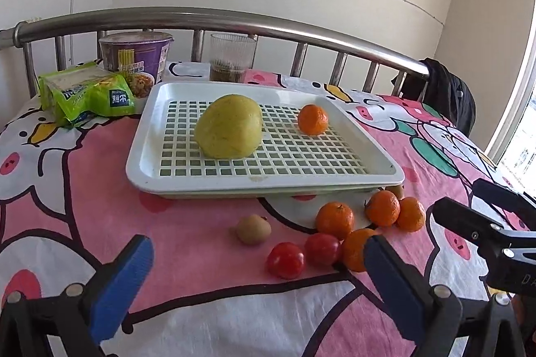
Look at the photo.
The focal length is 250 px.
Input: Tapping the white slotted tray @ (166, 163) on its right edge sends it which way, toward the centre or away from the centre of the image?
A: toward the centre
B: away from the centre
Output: B
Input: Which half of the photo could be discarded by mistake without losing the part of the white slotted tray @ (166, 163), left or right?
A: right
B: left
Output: A
